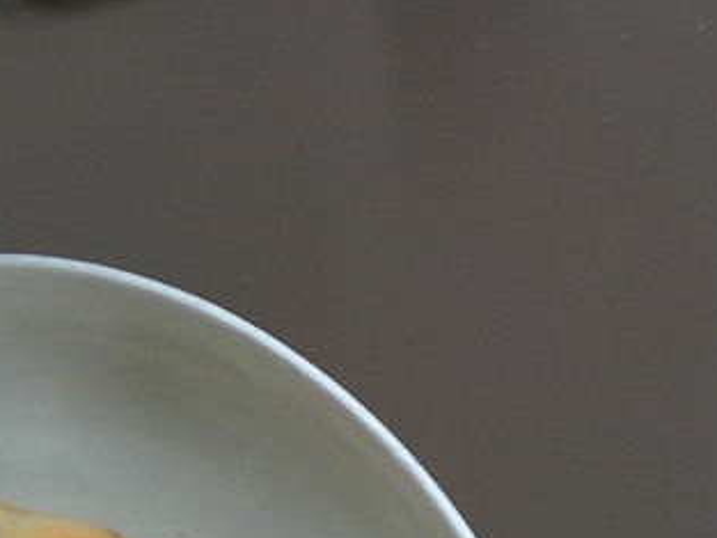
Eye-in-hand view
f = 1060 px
Q: Give me the range from the camera to the spot at column 211, row 12. Give it in centimeters.
A: 43.3 centimeters.
Q: the spot at column 207, row 198 vs the spot at column 608, row 140, which is further away
A: The spot at column 207, row 198.
Q: Camera distance of the spot at column 395, row 523 in centimeters?
A: 18.5 centimeters.
Q: Let me know the depth of the spot at column 347, row 269. Give it in centimeters.
A: 40.0 centimeters.
Q: what's the real distance the spot at column 429, row 291 to the spot at column 608, row 140
Give it in centimeters.
A: 8.4 centimeters.
Q: Which is closest to the camera between the spot at column 429, row 291 and the spot at column 122, row 436?
A: The spot at column 122, row 436.
